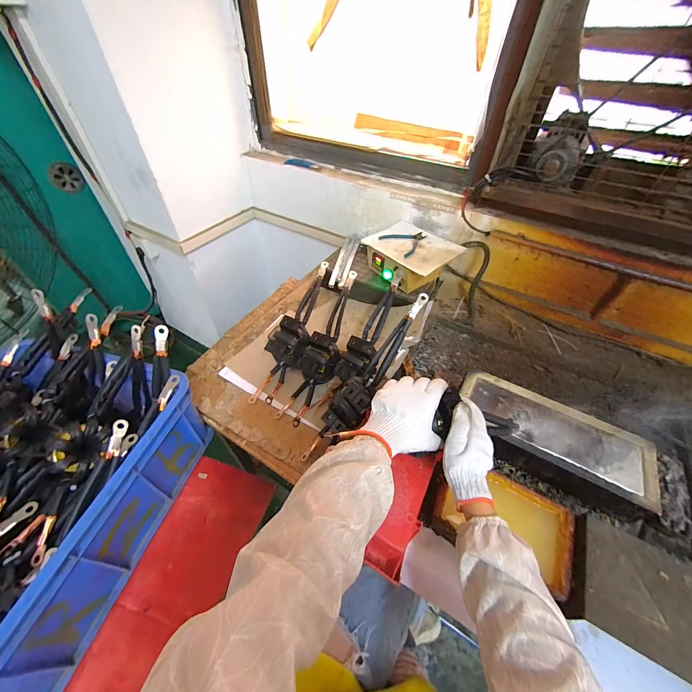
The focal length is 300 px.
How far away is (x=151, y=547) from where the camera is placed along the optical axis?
0.548 meters

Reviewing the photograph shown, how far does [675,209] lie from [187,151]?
4.389 feet

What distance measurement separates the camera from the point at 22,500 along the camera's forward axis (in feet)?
1.660

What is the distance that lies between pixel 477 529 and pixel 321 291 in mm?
790

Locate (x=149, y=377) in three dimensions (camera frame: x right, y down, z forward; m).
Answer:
(-0.391, 0.063, 0.592)

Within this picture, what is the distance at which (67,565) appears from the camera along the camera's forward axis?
402 mm

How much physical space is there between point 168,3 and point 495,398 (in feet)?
4.247

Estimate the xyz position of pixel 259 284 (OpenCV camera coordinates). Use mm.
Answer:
(-398, -284, 1375)

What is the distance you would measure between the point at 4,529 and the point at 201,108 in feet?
3.872

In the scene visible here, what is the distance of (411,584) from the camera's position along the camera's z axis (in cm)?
45.9

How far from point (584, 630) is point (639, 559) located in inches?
5.14

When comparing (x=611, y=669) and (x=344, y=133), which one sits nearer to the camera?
(x=611, y=669)

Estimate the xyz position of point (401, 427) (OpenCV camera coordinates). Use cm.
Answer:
(7.4, 10.8, 39.5)

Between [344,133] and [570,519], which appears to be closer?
[570,519]

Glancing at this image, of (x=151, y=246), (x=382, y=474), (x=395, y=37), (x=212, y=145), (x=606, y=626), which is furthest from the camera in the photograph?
(x=151, y=246)

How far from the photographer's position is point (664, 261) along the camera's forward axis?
70.9cm

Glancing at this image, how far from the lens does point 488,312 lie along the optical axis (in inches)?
35.82

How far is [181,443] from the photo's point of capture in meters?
0.608

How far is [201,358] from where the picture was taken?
2.526 feet

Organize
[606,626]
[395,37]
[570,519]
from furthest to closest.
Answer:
[395,37]
[570,519]
[606,626]

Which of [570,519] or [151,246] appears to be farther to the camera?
[151,246]

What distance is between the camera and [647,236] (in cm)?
71.9

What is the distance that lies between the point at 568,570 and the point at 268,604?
459 millimetres
